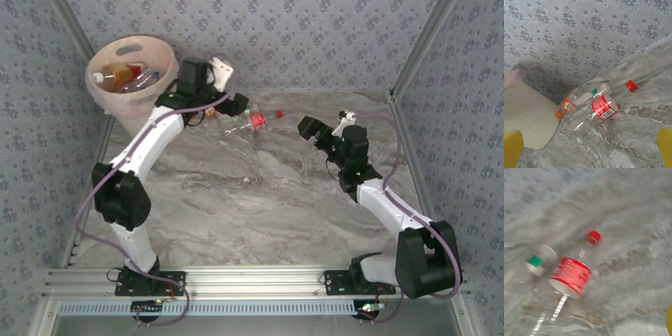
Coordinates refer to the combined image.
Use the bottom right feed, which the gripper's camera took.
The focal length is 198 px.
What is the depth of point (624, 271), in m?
0.387
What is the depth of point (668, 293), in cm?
36.4
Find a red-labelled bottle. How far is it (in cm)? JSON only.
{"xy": [569, 276], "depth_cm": 31.6}
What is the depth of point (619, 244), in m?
0.419
